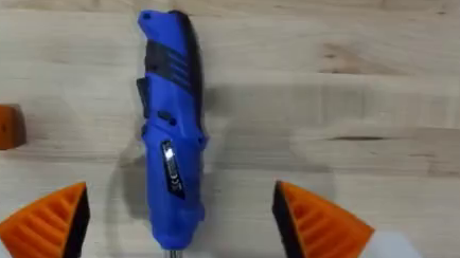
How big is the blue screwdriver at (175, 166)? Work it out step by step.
Actual size ≈ 21.8 cm
Edges: (165, 12), (182, 257)
Size in pixels = √((182 − 165)² + (257 − 12)²) = 246 px
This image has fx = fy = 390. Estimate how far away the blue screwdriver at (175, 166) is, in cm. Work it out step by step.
Distance = focal length × actual size / size in pixels = 390 × 21.8 / 246 = 34.6 cm
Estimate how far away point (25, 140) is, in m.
0.361
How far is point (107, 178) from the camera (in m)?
0.363
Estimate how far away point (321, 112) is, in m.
0.354
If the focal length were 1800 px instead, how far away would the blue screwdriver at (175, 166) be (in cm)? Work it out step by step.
Distance = focal length × actual size / size in pixels = 1800 × 21.8 / 246 = 159.5 cm
